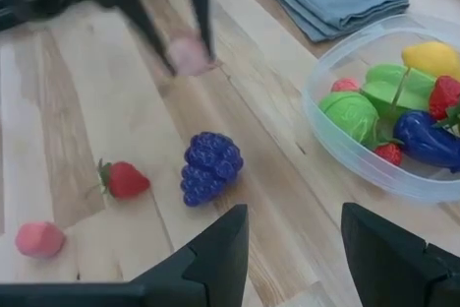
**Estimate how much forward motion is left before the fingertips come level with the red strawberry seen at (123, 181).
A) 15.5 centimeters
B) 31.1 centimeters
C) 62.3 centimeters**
A) 15.5 centimeters

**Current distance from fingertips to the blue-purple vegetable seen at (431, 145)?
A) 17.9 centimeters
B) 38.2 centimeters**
A) 17.9 centimeters

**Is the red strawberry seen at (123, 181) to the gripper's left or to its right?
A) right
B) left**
B) left

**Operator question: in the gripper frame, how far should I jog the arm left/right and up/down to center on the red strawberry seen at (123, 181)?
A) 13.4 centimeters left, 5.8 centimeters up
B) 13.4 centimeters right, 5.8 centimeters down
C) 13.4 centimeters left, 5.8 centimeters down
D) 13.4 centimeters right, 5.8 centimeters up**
C) 13.4 centimeters left, 5.8 centimeters down

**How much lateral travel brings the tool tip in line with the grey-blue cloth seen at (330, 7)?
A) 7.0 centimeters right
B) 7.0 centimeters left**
A) 7.0 centimeters right

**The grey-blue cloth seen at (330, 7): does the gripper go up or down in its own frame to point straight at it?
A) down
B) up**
B) up

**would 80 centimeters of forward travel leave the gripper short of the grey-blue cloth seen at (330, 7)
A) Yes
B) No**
B) No

